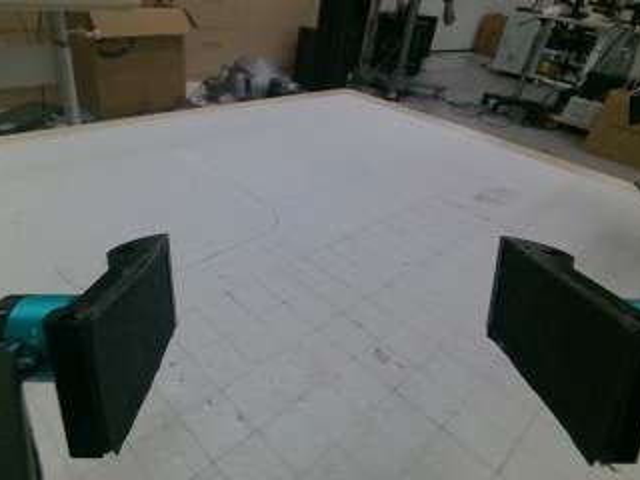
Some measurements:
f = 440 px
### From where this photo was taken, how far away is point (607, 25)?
313 centimetres.

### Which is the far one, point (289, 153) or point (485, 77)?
Point (485, 77).

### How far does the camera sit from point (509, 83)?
406 centimetres.

